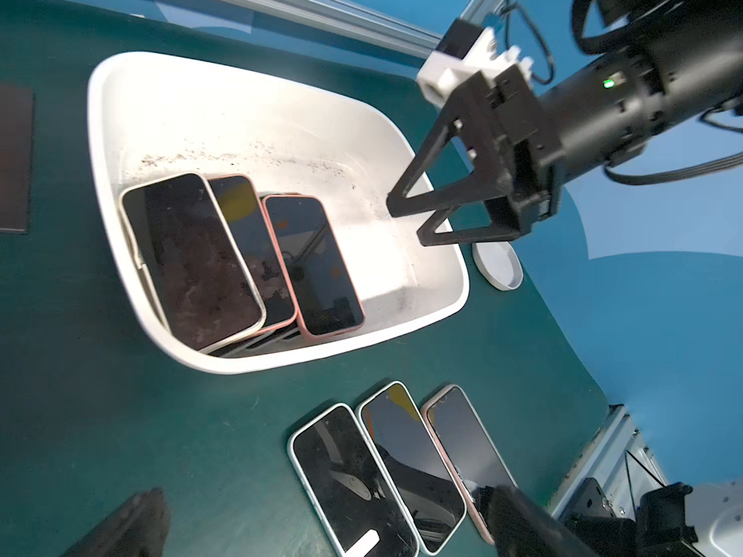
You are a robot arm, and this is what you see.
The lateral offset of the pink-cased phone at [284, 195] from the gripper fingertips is 0.048 meters left.
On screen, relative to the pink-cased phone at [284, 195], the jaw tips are lower.
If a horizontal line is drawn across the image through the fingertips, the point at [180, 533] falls below it.
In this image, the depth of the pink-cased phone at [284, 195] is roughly 0.355 meters.
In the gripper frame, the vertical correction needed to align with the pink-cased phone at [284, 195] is 0.019 meters up.
